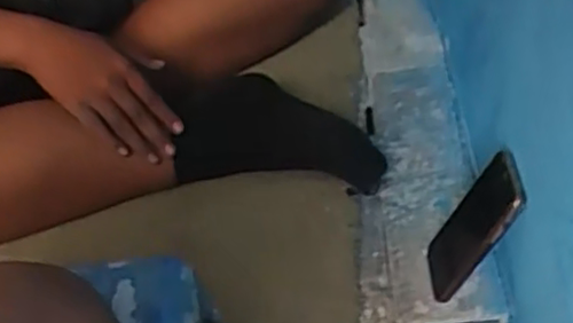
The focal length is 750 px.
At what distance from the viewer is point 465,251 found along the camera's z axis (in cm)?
70.0

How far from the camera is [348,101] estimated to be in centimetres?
97.2

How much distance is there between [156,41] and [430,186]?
0.414 meters

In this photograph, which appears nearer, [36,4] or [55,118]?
[55,118]

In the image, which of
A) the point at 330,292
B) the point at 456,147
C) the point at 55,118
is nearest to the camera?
the point at 330,292

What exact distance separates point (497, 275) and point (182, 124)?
0.383 meters

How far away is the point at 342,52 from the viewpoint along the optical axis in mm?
989

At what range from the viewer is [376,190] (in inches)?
32.57

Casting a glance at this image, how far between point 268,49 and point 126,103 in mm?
267

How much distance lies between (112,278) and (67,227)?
27.2cm

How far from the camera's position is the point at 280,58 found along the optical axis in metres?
1.013

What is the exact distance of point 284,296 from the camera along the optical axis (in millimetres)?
734

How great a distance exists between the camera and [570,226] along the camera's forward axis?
0.505 meters

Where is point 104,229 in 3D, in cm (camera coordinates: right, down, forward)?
(-20.3, 7.6, 84.2)

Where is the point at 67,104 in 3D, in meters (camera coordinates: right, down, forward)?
(-0.233, -0.060, 0.800)

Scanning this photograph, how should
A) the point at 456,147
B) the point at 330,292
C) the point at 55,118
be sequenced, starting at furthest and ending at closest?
the point at 456,147
the point at 55,118
the point at 330,292

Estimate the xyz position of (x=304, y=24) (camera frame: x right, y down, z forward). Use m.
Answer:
(0.025, -0.190, 1.037)

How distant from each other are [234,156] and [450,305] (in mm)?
308

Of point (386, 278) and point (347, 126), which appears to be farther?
point (347, 126)

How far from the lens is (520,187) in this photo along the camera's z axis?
63.4cm

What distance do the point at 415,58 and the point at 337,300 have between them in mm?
446

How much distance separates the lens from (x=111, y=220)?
0.850 m
